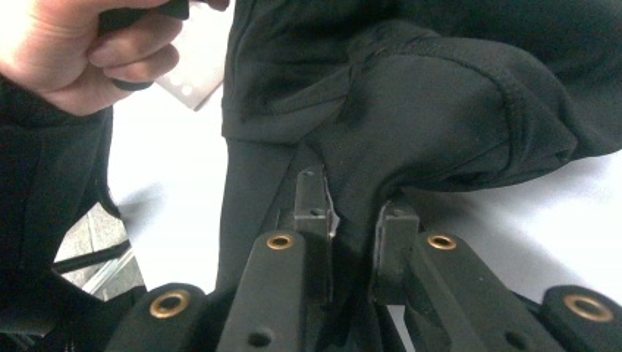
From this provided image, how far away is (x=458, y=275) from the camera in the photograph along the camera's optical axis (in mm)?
58

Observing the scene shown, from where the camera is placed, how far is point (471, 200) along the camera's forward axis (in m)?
0.17

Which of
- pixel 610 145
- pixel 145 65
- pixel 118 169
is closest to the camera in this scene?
pixel 610 145

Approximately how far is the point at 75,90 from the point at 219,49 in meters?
0.17

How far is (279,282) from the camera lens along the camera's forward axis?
5.8cm

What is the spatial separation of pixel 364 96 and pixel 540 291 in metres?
0.12

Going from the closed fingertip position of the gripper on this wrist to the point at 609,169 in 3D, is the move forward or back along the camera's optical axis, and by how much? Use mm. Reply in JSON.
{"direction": "forward", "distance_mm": 32}

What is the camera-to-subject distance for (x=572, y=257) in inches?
5.31

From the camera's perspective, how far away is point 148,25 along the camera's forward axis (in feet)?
0.55

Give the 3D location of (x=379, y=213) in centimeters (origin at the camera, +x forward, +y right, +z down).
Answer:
(8.3, 1.8, 1.0)

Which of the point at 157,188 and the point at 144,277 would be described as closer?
the point at 144,277

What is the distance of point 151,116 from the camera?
40.2cm

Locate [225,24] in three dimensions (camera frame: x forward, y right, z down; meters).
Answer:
(0.321, -0.086, -0.153)

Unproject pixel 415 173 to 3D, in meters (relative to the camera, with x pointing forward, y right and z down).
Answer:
(0.087, 0.029, 0.000)

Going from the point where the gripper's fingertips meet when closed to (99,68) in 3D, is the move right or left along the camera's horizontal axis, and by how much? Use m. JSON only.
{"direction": "left", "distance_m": 0.133}

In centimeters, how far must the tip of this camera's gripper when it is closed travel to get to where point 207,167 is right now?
20.7

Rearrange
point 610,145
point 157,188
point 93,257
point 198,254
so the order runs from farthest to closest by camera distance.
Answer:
point 93,257 → point 157,188 → point 198,254 → point 610,145

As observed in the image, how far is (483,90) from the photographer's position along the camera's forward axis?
8.2 cm

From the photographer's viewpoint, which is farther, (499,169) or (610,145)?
(610,145)

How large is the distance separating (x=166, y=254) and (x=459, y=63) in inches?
9.97

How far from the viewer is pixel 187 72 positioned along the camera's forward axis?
0.32 meters

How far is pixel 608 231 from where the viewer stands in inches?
5.27

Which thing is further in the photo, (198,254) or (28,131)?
(198,254)

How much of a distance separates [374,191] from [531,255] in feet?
0.34

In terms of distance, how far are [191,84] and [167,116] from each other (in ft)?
0.23

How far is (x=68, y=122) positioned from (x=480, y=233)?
26.0 centimetres

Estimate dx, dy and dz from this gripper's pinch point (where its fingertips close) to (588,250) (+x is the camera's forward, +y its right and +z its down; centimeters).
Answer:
(2.1, 10.9, 2.5)
